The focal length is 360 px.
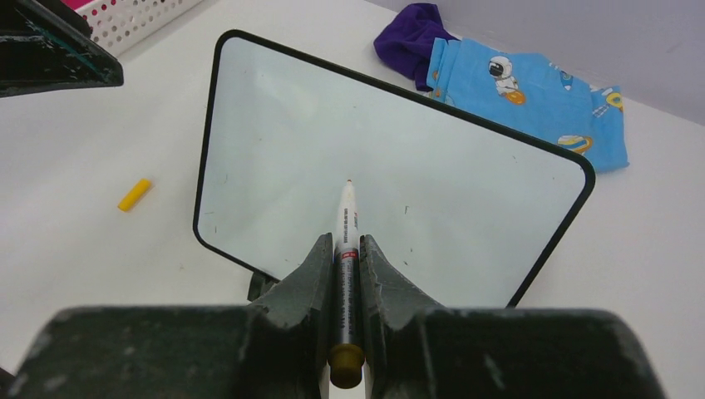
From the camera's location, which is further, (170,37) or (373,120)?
(170,37)

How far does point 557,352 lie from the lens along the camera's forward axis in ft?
0.10

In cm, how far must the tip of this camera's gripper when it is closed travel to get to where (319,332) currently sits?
7.5

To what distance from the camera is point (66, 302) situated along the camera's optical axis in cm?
34.5

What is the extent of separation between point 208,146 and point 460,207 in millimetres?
223

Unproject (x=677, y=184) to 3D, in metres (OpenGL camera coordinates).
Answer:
(0.459, 0.022, -0.500)

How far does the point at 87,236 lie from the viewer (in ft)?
1.25

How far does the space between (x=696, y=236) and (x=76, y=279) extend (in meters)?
0.73

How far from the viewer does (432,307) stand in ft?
0.25

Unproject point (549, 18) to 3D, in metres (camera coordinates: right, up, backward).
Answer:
(0.313, 0.288, -0.562)

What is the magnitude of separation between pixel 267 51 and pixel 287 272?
19.6 centimetres

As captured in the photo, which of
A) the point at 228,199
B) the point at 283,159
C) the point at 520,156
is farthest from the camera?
the point at 228,199

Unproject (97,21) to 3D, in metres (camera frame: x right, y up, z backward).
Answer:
(-0.330, 0.234, -0.464)

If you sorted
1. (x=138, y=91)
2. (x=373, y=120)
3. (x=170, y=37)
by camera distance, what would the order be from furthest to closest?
(x=170, y=37), (x=138, y=91), (x=373, y=120)

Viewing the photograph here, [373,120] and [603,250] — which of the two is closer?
[373,120]

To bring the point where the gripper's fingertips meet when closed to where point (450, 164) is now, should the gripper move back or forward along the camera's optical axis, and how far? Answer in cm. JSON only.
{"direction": "forward", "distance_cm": 11.1}

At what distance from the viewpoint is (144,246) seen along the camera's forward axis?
1.248 feet

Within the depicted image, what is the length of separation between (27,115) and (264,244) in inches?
14.84

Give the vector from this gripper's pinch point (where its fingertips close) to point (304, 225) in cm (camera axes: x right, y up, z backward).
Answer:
(-3.9, -0.5, -16.9)

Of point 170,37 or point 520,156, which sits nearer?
point 520,156

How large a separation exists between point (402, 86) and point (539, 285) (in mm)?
334

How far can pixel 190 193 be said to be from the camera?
0.42m

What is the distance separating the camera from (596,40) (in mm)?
557

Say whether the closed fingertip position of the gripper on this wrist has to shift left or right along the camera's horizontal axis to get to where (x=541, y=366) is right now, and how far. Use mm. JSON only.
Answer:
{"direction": "right", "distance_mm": 18}

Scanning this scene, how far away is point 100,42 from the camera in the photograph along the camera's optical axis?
1.583 ft

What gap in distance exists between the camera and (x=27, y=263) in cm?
36.1

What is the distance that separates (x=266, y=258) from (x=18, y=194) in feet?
0.98
